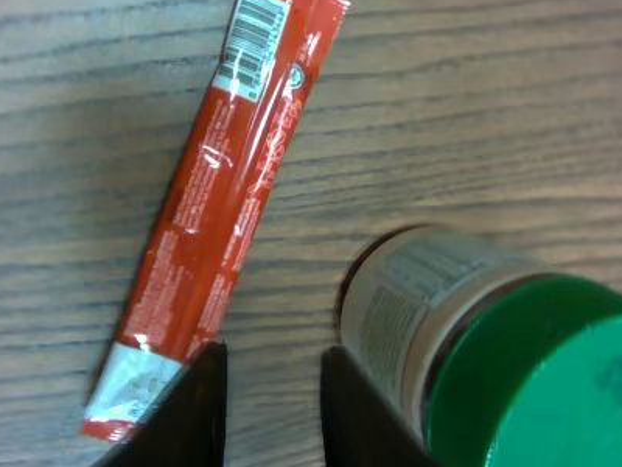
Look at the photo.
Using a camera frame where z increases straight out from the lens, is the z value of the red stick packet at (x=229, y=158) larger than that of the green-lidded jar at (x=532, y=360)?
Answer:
yes
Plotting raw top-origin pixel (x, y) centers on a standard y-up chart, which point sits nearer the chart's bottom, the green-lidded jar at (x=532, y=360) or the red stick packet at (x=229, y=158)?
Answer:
the red stick packet
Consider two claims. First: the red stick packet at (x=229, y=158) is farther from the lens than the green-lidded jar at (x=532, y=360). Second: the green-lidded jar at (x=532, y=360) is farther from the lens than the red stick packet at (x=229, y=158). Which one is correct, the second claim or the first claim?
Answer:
the first claim
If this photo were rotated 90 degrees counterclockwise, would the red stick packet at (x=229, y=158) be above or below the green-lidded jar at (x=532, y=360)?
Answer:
below
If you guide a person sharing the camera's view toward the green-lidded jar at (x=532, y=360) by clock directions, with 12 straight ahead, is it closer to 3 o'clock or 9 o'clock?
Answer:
3 o'clock
